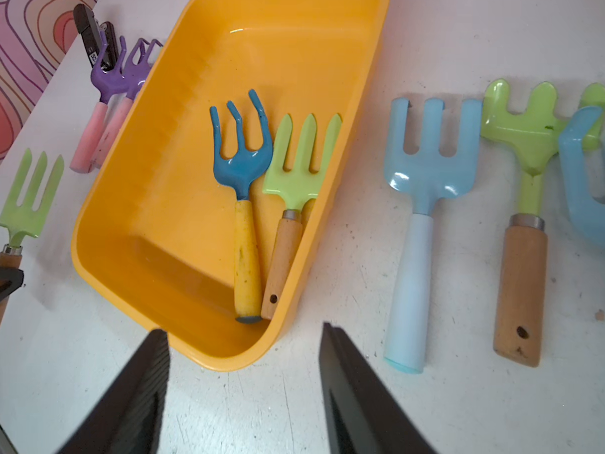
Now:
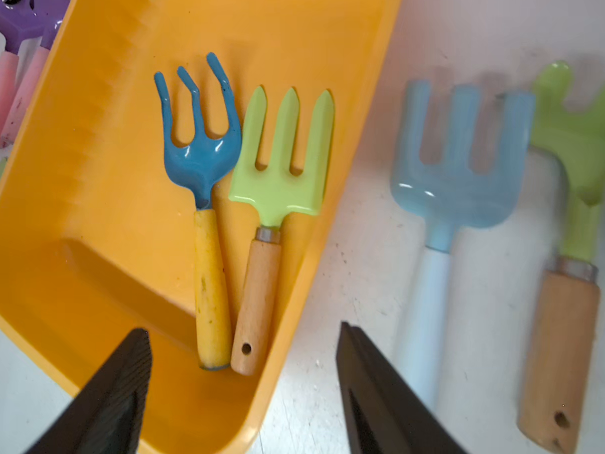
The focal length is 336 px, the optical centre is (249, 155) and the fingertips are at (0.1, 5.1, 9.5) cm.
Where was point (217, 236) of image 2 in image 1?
[252, 220]
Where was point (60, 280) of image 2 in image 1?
[127, 263]
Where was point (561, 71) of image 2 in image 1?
[501, 86]
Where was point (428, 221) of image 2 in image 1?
[413, 196]
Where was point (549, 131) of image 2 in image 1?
[503, 130]
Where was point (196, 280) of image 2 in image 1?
[235, 252]
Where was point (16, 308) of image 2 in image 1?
[98, 273]
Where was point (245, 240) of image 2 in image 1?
[274, 221]
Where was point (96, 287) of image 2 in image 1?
[153, 269]
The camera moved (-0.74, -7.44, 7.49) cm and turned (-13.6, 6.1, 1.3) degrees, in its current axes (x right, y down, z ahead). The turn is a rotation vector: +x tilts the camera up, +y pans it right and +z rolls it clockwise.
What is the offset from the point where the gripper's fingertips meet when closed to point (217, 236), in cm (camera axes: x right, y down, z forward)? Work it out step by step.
In image 1: (252, 220)
Lens distortion: small
With the camera's turn undone = (252, 220) rotated by (13.6, -6.1, -1.3) degrees = (217, 140)
Shift in y = 140 − 236 = -96 px
Pixels from centre = 140 − 155 = -15 px
Depth = (focal length × move down − pixels from centre × move ahead) ÷ shift = (336 × (-7.44) − (-15) × 7.49) ÷ (-96) = (-2499.84 − (-112.35)) ÷ (-96) = -2387.49 ÷ (-96) = 24.9 cm
Right of the camera ≈ -2.3 cm
Down from the camera ≈ 5.6 cm
From the fingertips = (right, down, depth) − fingertips = (-2.3, 5.6, 24.9) − (0.1, 5.1, 9.5) = (-2.4, 0.5, 15.4) cm
Between the fingers? no
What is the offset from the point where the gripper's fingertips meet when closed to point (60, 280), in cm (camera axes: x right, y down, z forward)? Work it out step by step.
In image 1: (127, 263)
Lens distortion: small
With the camera's turn undone = (127, 263) rotated by (13.6, -6.1, -1.3) degrees = (93, 186)
Shift in y = 186 − 280 = -94 px
Pixels from centre = 186 − 155 = 31 px
Depth = (focal length × move down − pixels from centre × move ahead) ÷ shift = (336 × (-7.44) − 31 × 7.49) ÷ (-94) = (-2499.84 − 232.19) ÷ (-94) = -2732.03 ÷ (-94) = 29.1 cm
Right of the camera ≈ -16.4 cm
Down from the camera ≈ 10.1 cm
From the fingertips = (right, down, depth) − fingertips = (-16.4, 10.1, 29.1) − (0.1, 5.1, 9.5) = (-16.5, 5.0, 19.6) cm
Between the fingers? no
